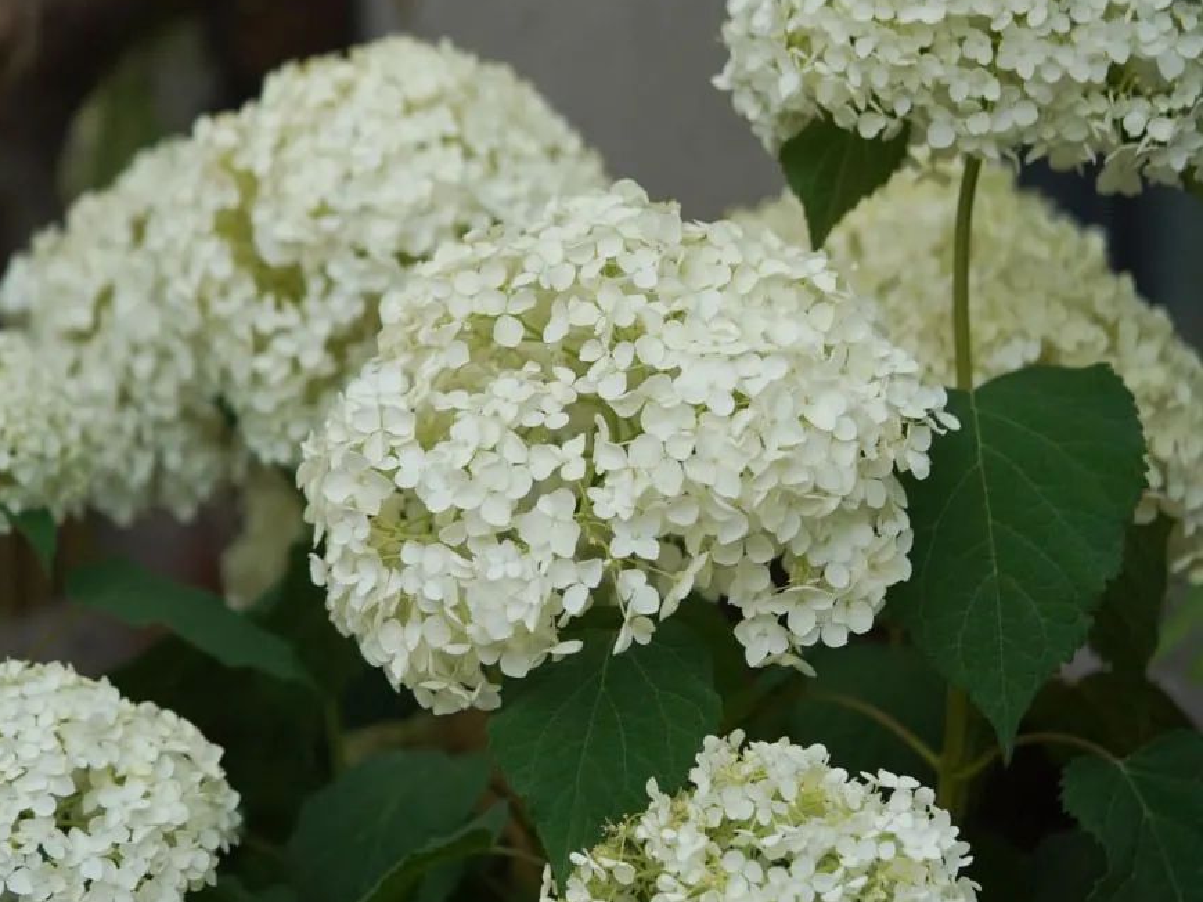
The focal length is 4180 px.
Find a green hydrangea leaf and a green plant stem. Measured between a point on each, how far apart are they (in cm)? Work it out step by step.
Green hydrangea leaf: pixel (1020, 529), depth ≈ 122.7 cm
Green plant stem: pixel (962, 382), depth ≈ 131.4 cm
Offset across the image ≈ 4.0 cm
Depth offset = 131.4 − 122.7 = 8.7 cm
Distance = √(offset across the image² + depth offset²) = √(4.0² + 8.7²) = 9.6 cm
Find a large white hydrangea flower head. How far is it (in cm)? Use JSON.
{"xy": [612, 446], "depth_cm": 117.9}
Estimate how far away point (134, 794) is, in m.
1.252
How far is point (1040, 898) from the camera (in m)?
1.359
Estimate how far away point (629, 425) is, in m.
1.194
